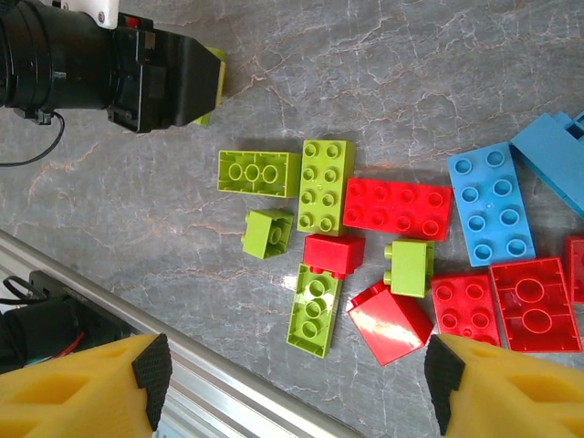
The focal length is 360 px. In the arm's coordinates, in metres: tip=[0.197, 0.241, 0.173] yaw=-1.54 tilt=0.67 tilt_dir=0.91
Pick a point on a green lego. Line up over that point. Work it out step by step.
Green lego: at (317, 294)
Where the gripper would land: (413, 268)
Offset right in the picture ≈ -0.073 m
Offset up in the picture ≈ -0.030 m
Picture right, in the arm's axes = (cos(yaw), sin(yaw)) = (cos(-1.54), sin(-1.54)) = (0.031, -1.000)
Picture up, in the arm's axes = (-sin(yaw), cos(yaw)) = (1.000, 0.031)
Move = offset right × picture right + offset up × picture up = -0.073 × (0.031, -1.000) + (-0.030) × (1.000, 0.031) = (-0.032, 0.072) m
Target = tip + move = (0.197, 0.241) + (-0.032, 0.072) = (0.165, 0.313) m
Length of the move = √((-0.032)² + 0.072²) = 0.079 m
Lined up to begin with (within 0.02 m)? 0.079 ≥ 0.02, so no
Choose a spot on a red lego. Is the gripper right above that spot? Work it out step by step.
Red lego: at (530, 287)
Where the gripper would land: (413, 268)
Offset right in the picture ≈ 0.057 m
Offset up in the picture ≈ -0.007 m
Picture right, in the arm's axes = (cos(yaw), sin(yaw)) = (cos(-1.54), sin(-1.54)) = (0.031, -1.000)
Picture up, in the arm's axes = (-sin(yaw), cos(yaw)) = (1.000, 0.031)
Move = offset right × picture right + offset up × picture up = 0.057 × (0.031, -1.000) + (-0.007) × (1.000, 0.031) = (-0.005, -0.057) m
Target = tip + move = (0.197, 0.241) + (-0.005, -0.057) = (0.192, 0.184) m
Length of the move = √((-0.005)² + (-0.057)²) = 0.057 m
Lined up (within 0.02 m)? 0.057 ≥ 0.02, so no
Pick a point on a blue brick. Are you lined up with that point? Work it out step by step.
Blue brick: at (484, 177)
Where the gripper would land: (413, 268)
Offset right in the picture ≈ 0.035 m
Offset up in the picture ≈ 0.052 m
Picture right, in the arm's axes = (cos(yaw), sin(yaw)) = (cos(-1.54), sin(-1.54)) = (0.031, -1.000)
Picture up, in the arm's axes = (-sin(yaw), cos(yaw)) = (1.000, 0.031)
Move = offset right × picture right + offset up × picture up = 0.035 × (0.031, -1.000) + 0.052 × (1.000, 0.031) = (0.053, -0.033) m
Target = tip + move = (0.197, 0.241) + (0.053, -0.033) = (0.250, 0.208) m
Length of the move = √(0.053² + (-0.033)²) = 0.062 m
Lined up (within 0.02 m)? 0.062 ≥ 0.02, so no
